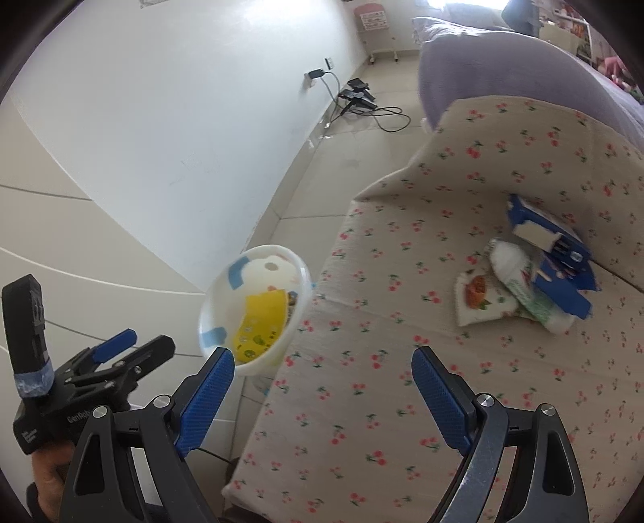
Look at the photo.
Question: How far back is the cherry-print cloth seen at (403, 302) relative to the spot at (471, 437), as seen by the camera?
Answer: 7.0 in

Question: Under 5 in from the camera, the spot at (514, 277)?
Answer: no

Question: Estimate depth: the spot at (288, 133).
Answer: 33.7 in

